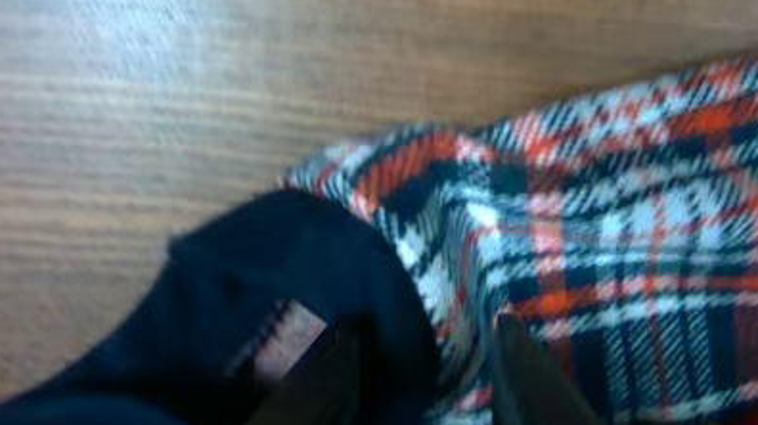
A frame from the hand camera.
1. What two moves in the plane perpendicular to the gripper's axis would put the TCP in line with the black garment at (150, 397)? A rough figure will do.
Jog 58 millimetres left and 35 millimetres down.
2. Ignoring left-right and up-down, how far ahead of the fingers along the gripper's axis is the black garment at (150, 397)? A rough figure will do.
Still 20 millimetres.
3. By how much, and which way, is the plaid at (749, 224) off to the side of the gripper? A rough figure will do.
Best guess: 66 millimetres right.
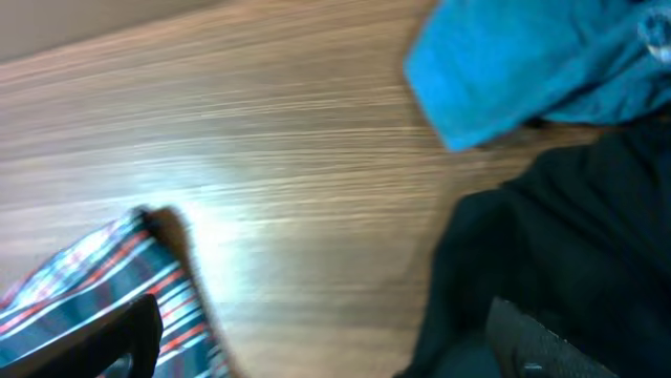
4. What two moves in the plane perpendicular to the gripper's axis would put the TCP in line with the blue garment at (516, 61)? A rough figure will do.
Jog 98 millimetres right and 58 millimetres up.
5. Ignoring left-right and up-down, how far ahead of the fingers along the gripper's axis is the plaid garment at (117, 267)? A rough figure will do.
Still 120 millimetres.
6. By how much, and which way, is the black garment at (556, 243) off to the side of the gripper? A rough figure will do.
Best guess: 100 millimetres right.
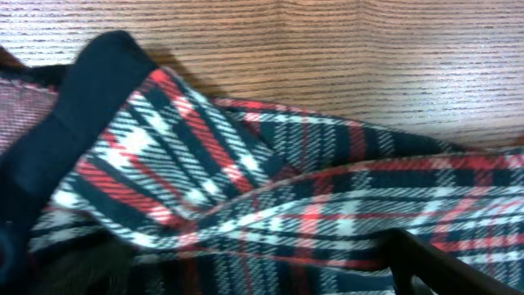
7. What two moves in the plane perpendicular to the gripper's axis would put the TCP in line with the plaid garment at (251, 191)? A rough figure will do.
Jog 3 millimetres left and 16 millimetres up.
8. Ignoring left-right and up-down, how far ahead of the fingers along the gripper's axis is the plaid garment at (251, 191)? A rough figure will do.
Still 9 millimetres.
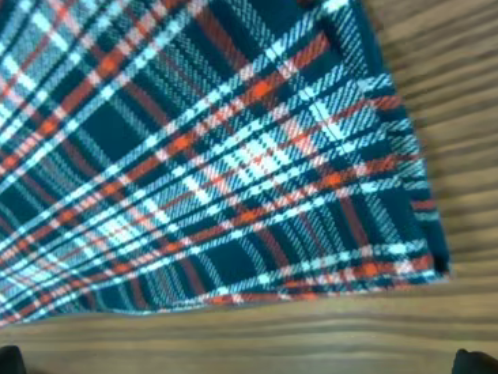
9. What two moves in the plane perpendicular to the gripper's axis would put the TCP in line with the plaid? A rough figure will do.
Jog 50 millimetres left and 25 millimetres up.
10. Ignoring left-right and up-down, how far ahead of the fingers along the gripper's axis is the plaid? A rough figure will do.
Still 91 millimetres.
